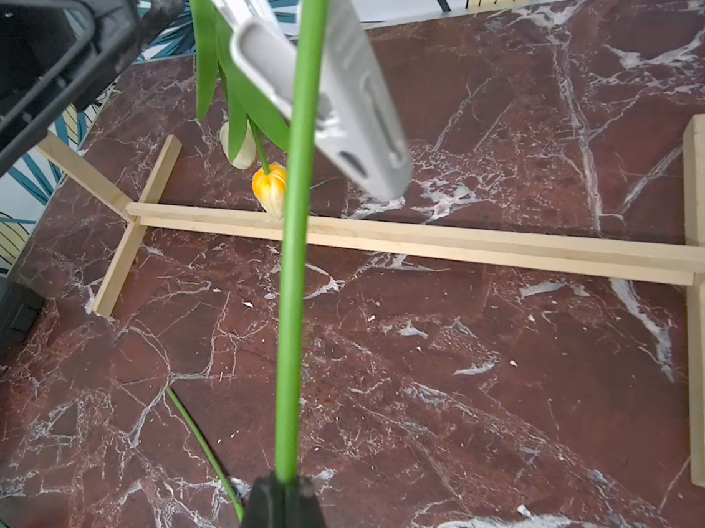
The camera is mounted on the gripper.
Query: Estimate depth: the pink tulip stem at (297,216). Answer in a sentence.
Result: The distance between the lens and the pink tulip stem at (297,216) is 0.08 metres.
Query: How far away does the spot at pixel (583,254) sit from the point where this was shot? Answer in a sentence.
Result: Relative to the camera, the spot at pixel (583,254) sits at a depth of 0.36 metres.
Query: Tell me how far into the scene the spot at pixel (593,327) sits, measured from the camera. Use a full sentence.
Result: The distance between the camera and the spot at pixel (593,327) comes out to 0.38 metres.
Query: the depth at the spot at pixel (686,46)? Answer in a sentence.
Result: The spot at pixel (686,46) is at a depth of 0.47 metres.
Query: Distance, the spot at pixel (237,517) to the pink tulip stem at (297,216)? Answer in a sentence.
Result: In the real scene, the spot at pixel (237,517) and the pink tulip stem at (297,216) are separated by 0.38 metres, point to point.
Query: i need the depth for the spot at pixel (341,360)
Answer in a sentence.
Result: The distance from the camera to the spot at pixel (341,360) is 0.42 metres.
Query: Verify: the spot at pixel (526,413) has smaller depth from the camera than the spot at pixel (436,82).
Result: yes
Query: The spot at pixel (237,517): more than 0.58 metres from the lens or not?
Result: no
